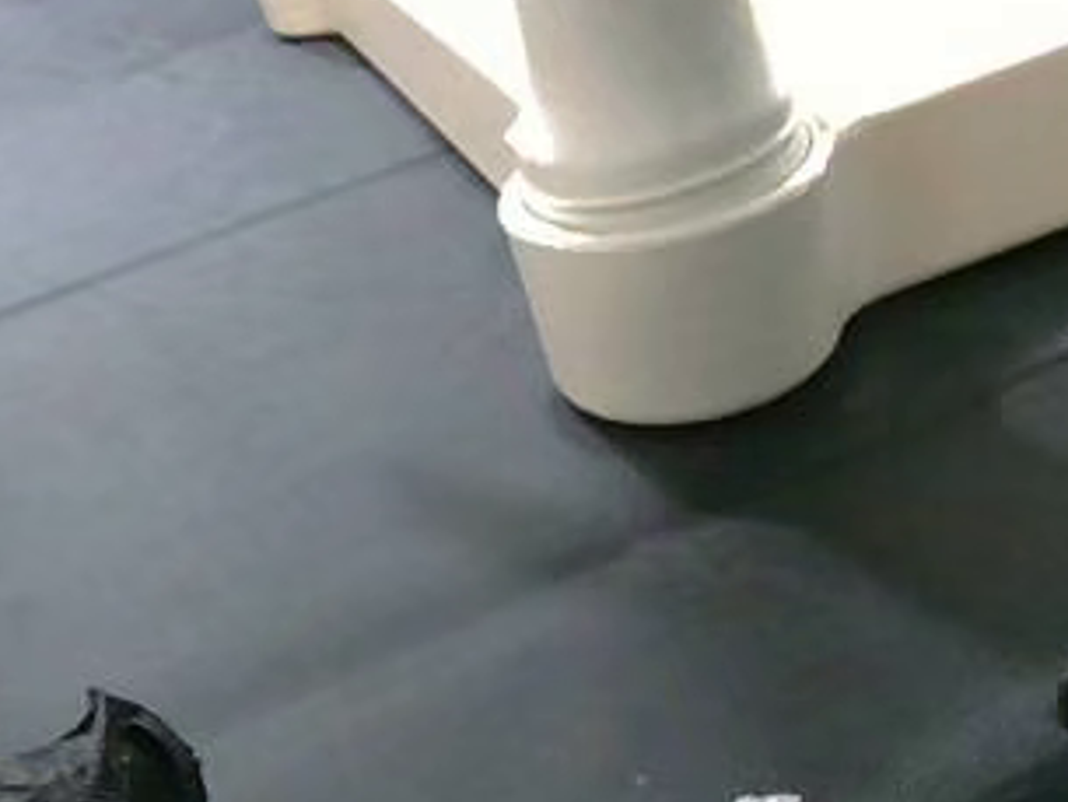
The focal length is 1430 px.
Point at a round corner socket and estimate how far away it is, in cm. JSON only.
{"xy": [681, 309], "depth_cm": 22.0}
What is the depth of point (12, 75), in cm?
53.7
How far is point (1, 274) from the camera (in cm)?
36.8
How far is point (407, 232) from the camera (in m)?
0.332
